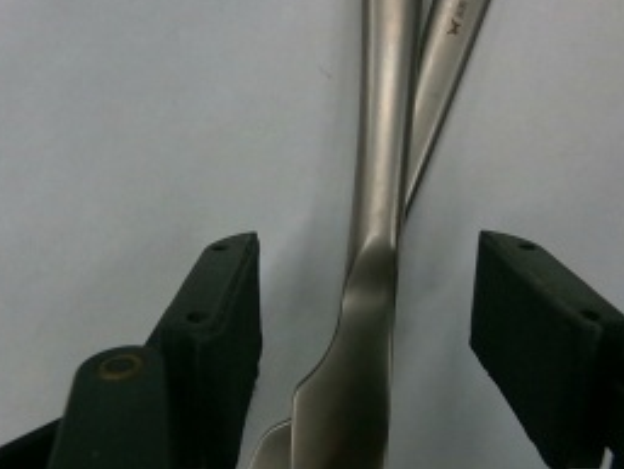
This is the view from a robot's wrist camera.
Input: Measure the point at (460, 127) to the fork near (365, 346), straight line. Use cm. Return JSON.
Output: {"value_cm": 5.6}
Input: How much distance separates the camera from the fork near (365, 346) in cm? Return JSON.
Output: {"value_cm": 10.6}
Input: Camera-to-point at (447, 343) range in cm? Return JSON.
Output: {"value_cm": 12.5}
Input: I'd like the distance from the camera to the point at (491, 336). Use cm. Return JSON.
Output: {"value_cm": 9.2}
